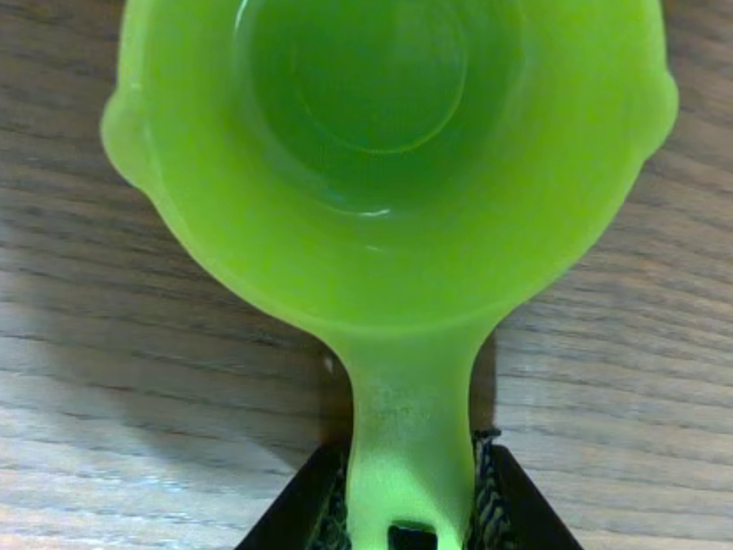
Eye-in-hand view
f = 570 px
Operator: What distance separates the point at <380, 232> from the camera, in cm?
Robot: 7.8
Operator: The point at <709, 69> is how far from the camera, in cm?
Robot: 7.5
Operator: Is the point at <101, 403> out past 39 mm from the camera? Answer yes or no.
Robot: Yes
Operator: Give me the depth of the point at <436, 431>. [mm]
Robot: 81
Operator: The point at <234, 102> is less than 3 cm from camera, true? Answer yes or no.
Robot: No
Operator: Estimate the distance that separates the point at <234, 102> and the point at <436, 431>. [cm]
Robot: 5.1
